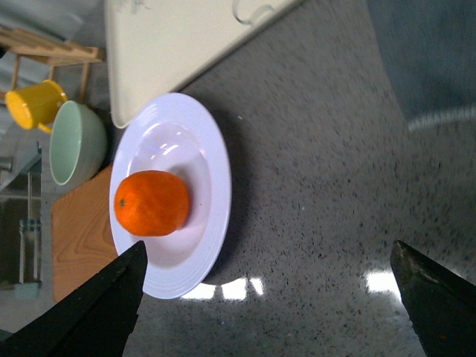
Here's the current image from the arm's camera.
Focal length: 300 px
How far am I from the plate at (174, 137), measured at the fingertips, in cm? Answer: Distance is 24.5 centimetres.
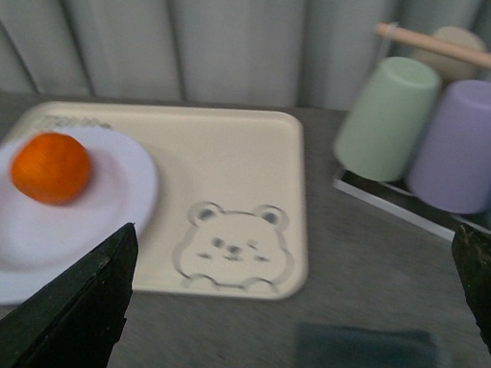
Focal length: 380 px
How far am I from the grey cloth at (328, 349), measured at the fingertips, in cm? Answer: Distance is 26.4 centimetres.
